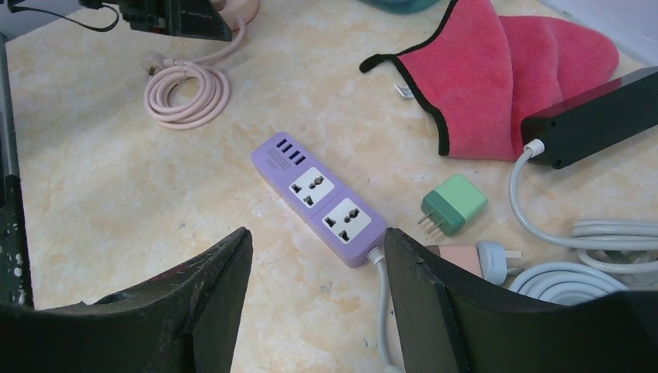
- Suppose the plug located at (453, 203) and the socket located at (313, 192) swapped positions. From the camera's view, which side of the plug would the socket sit on, left or right?
- right
- With col = int(2 * x / width), which index would the plug get, column 0 or column 1?
- column 1
